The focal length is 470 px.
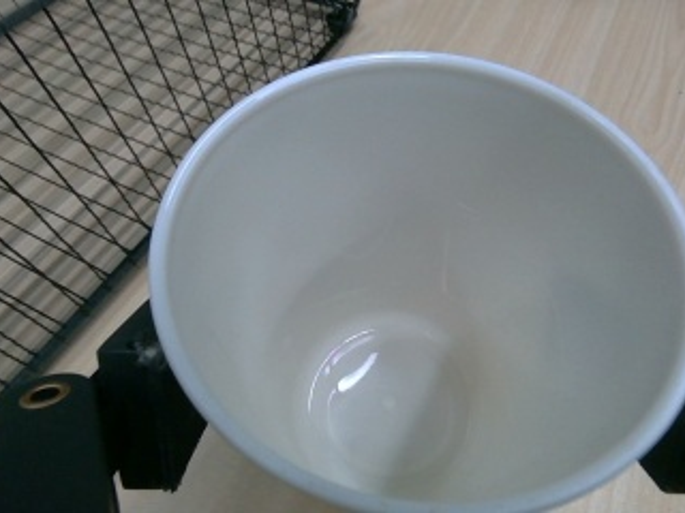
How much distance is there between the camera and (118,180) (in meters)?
0.23

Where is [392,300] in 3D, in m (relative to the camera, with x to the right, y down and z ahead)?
(0.013, 0.012, 0.123)

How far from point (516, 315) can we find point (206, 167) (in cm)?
6.4

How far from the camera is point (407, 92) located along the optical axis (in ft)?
0.23

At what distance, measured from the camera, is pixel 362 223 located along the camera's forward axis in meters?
0.09

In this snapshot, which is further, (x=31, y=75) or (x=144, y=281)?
(x=31, y=75)

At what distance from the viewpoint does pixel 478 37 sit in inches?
10.94

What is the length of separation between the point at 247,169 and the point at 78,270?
16.7cm

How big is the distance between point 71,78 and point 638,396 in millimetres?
322

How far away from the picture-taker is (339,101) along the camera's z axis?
7.0 centimetres

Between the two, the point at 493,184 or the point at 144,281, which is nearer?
the point at 493,184

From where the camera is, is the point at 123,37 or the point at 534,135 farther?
the point at 123,37

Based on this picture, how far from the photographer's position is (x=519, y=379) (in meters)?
0.09

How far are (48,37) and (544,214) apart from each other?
34.7cm

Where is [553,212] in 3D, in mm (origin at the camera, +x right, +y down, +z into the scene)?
(34, -7, 73)

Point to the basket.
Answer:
(39,137)

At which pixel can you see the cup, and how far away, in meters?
(427, 278), 0.111 meters

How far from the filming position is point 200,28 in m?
0.29

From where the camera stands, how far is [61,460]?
53 millimetres
